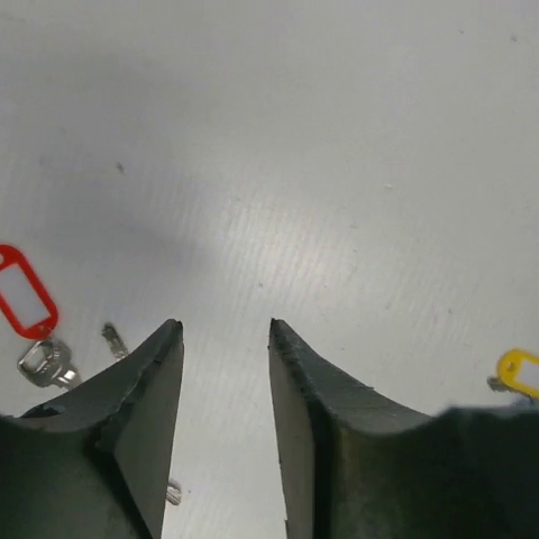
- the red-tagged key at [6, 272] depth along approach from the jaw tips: 49 mm
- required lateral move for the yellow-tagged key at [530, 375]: Right
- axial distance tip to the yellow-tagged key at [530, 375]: 42 mm
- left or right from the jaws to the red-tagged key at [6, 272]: Left
